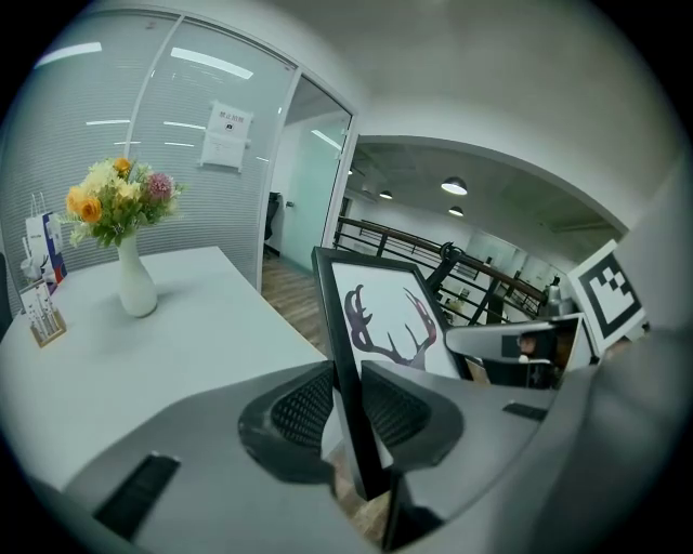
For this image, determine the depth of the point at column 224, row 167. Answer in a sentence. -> The point at column 224, row 167 sits about 0.99m away.
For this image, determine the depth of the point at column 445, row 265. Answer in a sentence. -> The point at column 445, row 265 sits about 1.24m away.
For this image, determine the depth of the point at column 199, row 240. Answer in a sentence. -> The point at column 199, row 240 sits about 1.09m away.
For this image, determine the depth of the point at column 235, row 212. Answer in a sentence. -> The point at column 235, row 212 sits about 1.25m away.
